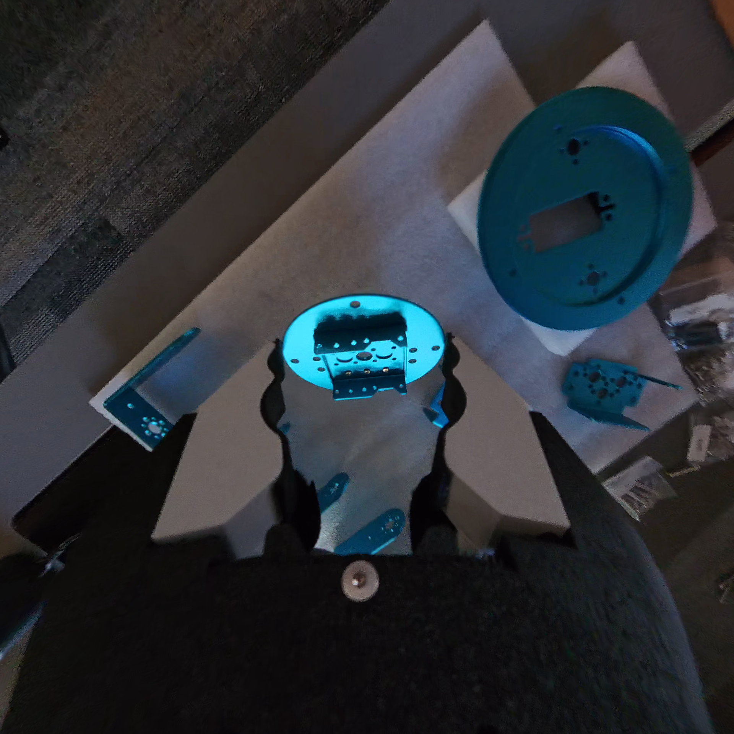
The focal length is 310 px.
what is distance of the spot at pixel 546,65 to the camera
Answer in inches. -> 6.6 inches
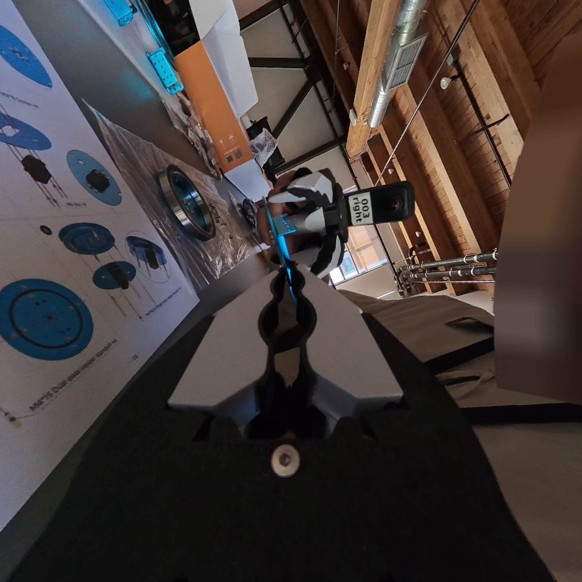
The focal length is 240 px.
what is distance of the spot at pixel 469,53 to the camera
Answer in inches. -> 99.8 inches
